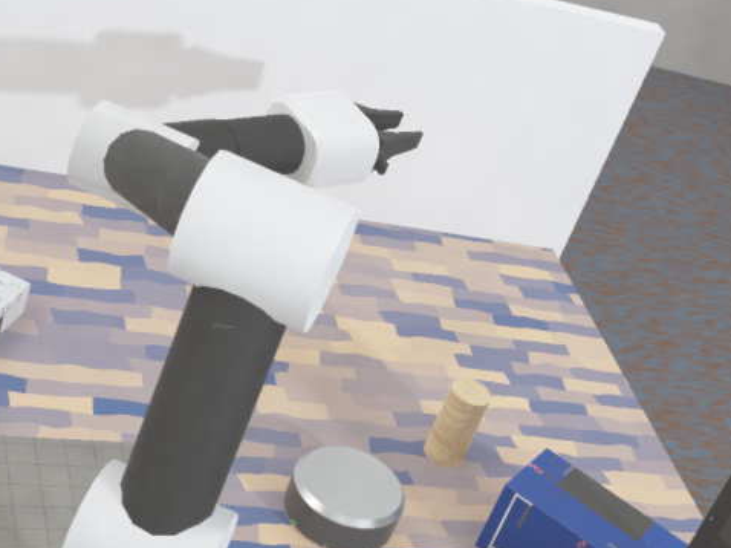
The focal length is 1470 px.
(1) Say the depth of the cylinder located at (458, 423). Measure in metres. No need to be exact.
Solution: about 1.1 m
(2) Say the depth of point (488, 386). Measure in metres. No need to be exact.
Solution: about 1.3 m
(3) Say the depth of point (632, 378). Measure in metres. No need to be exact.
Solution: about 2.9 m
